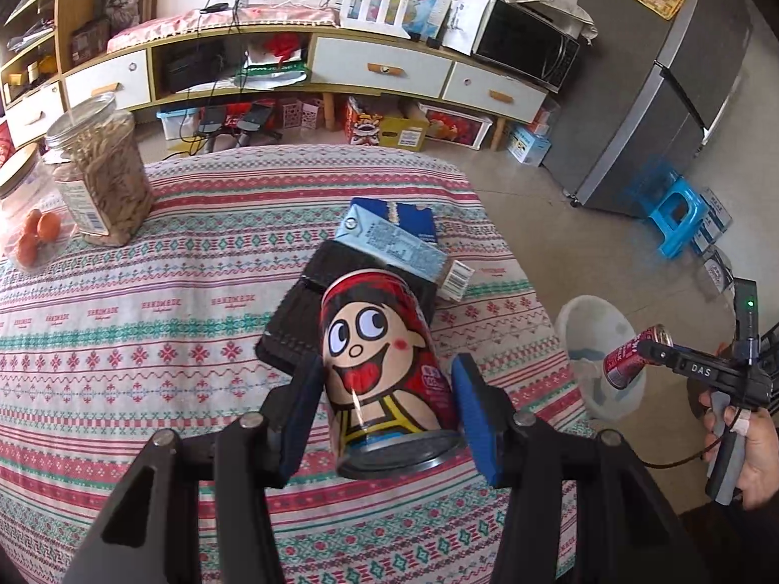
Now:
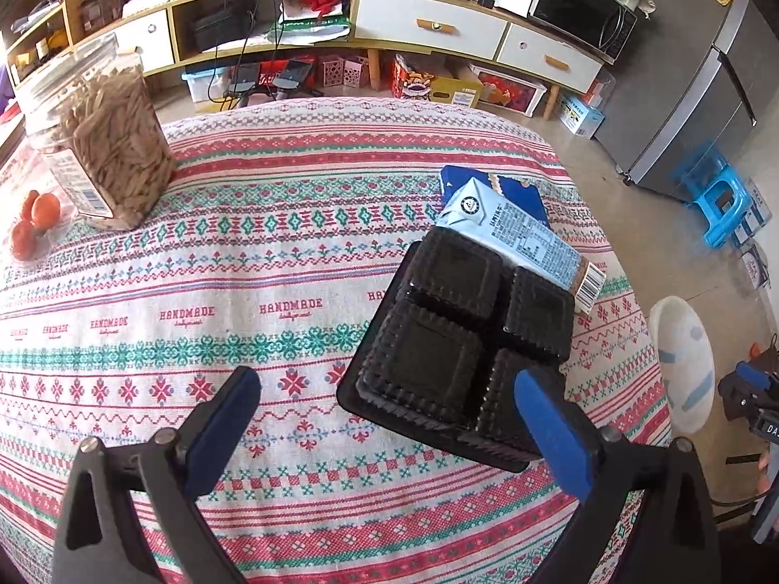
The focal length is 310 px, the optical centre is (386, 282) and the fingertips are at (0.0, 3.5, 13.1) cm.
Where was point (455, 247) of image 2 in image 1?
[339, 252]
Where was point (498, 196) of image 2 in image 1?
[378, 216]
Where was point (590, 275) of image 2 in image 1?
[456, 270]
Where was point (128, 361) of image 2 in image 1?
[117, 337]
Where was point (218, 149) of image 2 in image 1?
[187, 188]
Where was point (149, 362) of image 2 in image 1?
[132, 337]
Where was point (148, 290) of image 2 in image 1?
[134, 288]
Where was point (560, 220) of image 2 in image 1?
[458, 235]
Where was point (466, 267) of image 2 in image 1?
[344, 266]
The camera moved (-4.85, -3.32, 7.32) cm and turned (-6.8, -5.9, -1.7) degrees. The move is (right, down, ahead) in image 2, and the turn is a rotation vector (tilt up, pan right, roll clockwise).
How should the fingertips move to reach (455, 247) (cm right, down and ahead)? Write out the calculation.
Match in image 1: (339, 252)
Lens distortion: small
Corrected for the turn = (339, 252) rotated by (6.8, 5.9, 1.7) degrees = (372, 214)
Disparity in x = 372 - 455 = -83 px
Pixels from centre = 372 - 386 = -14 px
Depth = (focal length * move right - pixels from centre * move ahead) / disparity = (310 * (-4.85) - (-14) * 7.32) / (-83) = (-1503.5 - (-102.48)) / (-83) = -1401.02 / (-83) = 16.9 cm
Right of the camera = (x - centre x) * depth / focal length = (455 - 386) * 16.9 / 310 = 3.8 cm
Down from the camera = (y - centre y) * depth / focal length = (247 - 282) * 16.9 / 310 = -1.9 cm
From the fingertips = (right, down, depth) - fingertips = (3.8, -1.9, 16.9) - (0.0, 3.5, 13.1) = (3.8, -5.4, 3.8) cm
Between the fingers? no
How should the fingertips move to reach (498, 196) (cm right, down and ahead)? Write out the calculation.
Match in image 1: (378, 216)
Lens distortion: too large to triangulate
Depth by eye ≈ 16.7 cm
Right of the camera ≈ 6.5 cm
Down from the camera ≈ -5.0 cm
From the fingertips = (right, down, depth) - fingertips = (6.5, -5.0, 16.7) - (0.0, 3.5, 13.1) = (6.5, -8.5, 3.6) cm
Between the fingers? no
